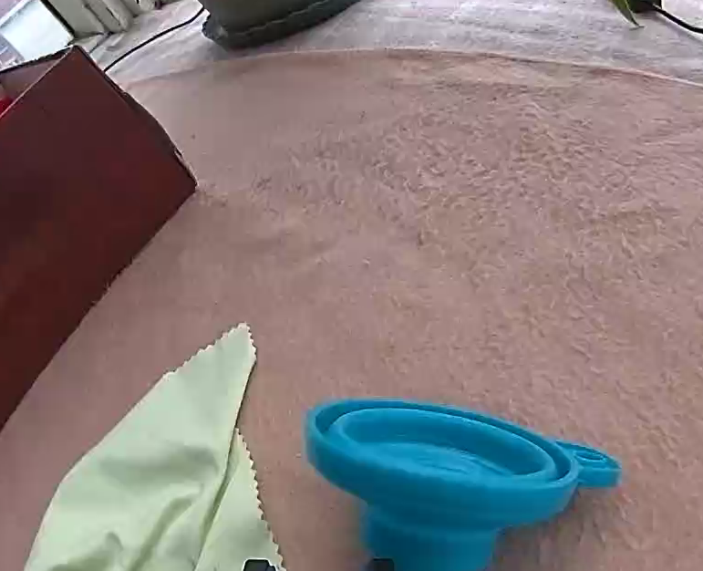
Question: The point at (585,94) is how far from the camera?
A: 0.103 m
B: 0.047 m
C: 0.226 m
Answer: C

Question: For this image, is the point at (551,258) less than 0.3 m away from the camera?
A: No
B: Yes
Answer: B

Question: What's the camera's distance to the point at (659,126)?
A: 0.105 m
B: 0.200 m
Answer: B

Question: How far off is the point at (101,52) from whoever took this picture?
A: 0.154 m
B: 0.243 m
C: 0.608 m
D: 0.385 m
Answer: C

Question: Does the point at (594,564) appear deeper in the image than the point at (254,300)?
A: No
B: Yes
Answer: A

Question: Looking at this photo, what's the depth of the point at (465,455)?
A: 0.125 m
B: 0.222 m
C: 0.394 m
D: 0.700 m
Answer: A

